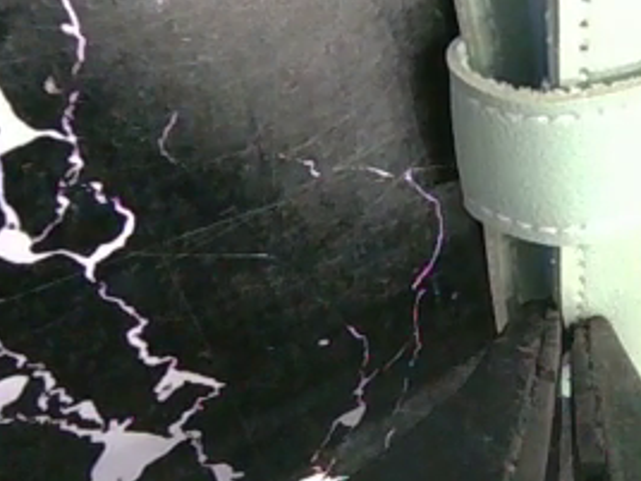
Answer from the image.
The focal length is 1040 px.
the camera and the surface at column 144, row 202 more than 20 cm apart?
A. Yes
B. No
B.
Depth-wise, which is further back, the surface at column 625, row 455 or the surface at column 489, row 173?
A. the surface at column 489, row 173
B. the surface at column 625, row 455
A.
How far off is the surface at column 522, row 118 from whoever took this picture?
A. 11.6 cm
B. 16.6 cm
C. 8.1 cm
A.
Determine the distance from the surface at column 264, row 364 to the surface at column 147, row 381.
1.5 cm
Depth-wise, which is further back, the surface at column 436, row 374 or the surface at column 147, row 381?
A. the surface at column 147, row 381
B. the surface at column 436, row 374
B.
Checking: how far is the surface at column 436, row 374 from the surface at column 522, row 118?
A. 4.8 cm
B. 3.4 cm
A.
Depth reading at the surface at column 264, row 364?
A. 30.5 cm
B. 13.4 cm
C. 20.2 cm
B.
